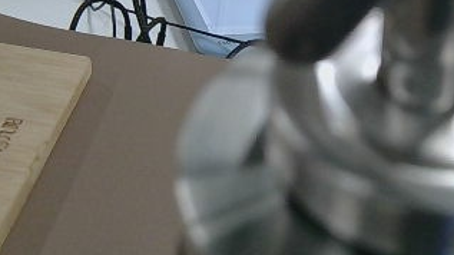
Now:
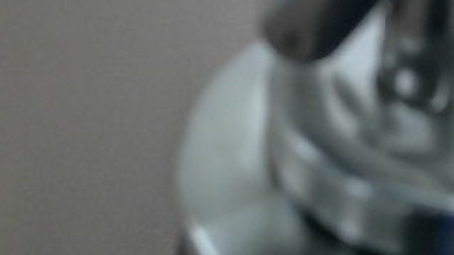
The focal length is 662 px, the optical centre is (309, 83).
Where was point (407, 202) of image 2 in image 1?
moved
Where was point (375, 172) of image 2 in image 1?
moved
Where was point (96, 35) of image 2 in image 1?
out of view
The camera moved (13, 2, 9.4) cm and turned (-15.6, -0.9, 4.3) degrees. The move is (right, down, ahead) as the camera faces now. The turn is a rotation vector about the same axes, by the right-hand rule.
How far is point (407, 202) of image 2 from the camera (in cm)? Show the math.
In image 1: it moved, so can't triangulate
Estimated depth ≈ 10.1 cm
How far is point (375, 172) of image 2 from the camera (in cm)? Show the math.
In image 1: it moved, so can't triangulate
Estimated depth ≈ 10.4 cm
